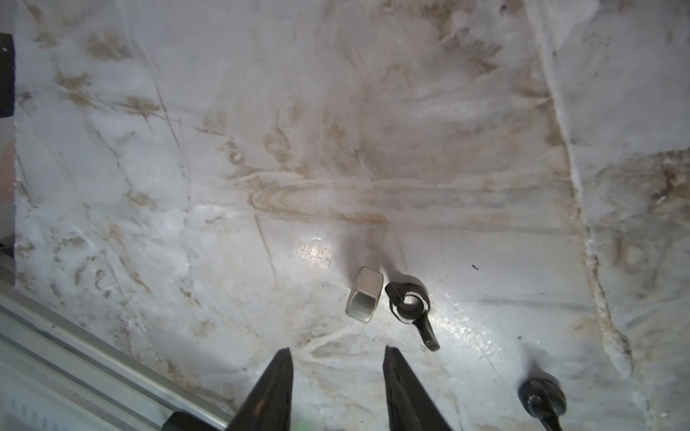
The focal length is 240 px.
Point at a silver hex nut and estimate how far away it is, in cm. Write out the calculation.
Location: (364, 295)
Endpoints: (356, 319), (373, 270)
Span in pixels = sqrt((373 - 356)^2 + (319 - 270)^2) = 52 px
Real span ≈ 2.5 cm
Depth = focal length * real span / span in pixels = 240 * 2.5 / 52 = 11.5 cm
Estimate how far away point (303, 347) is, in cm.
15.5
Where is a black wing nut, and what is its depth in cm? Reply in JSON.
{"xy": [409, 304], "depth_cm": 12.9}
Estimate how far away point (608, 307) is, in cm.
11.8
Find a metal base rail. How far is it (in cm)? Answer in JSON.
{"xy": [74, 350], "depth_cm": 19.4}
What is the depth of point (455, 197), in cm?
11.8
